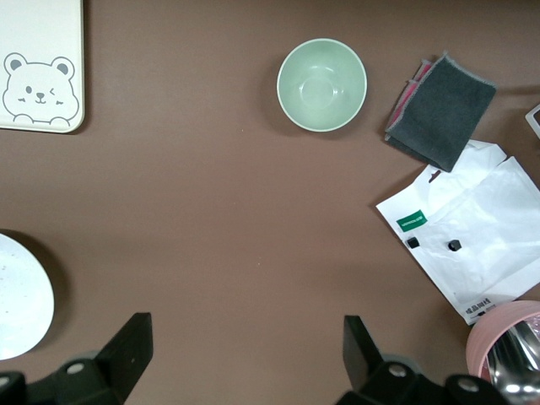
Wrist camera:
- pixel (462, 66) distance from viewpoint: 48.3 cm
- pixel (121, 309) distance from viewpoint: 55.3 cm
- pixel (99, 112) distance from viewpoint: 50.0 cm
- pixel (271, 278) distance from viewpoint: 54.1 cm
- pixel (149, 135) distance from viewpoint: 50.5 cm
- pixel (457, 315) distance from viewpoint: 54.8 cm
